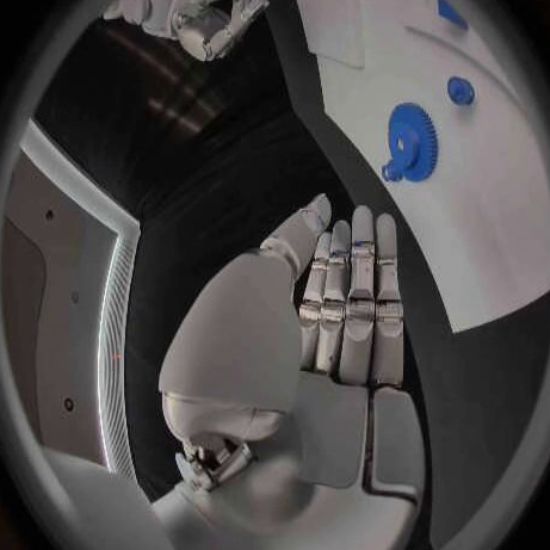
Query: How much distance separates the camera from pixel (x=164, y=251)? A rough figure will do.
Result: Somewhere near 114 cm.
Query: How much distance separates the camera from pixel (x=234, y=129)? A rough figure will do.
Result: Somewhere near 109 cm.
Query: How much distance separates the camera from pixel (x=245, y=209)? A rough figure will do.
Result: Somewhere near 94 cm.
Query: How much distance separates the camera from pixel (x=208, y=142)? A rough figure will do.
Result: Somewhere near 111 cm.
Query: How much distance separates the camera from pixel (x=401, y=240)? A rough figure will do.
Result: Somewhere near 20 cm.
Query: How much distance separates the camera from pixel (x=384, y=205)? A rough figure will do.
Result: Somewhere near 21 cm.
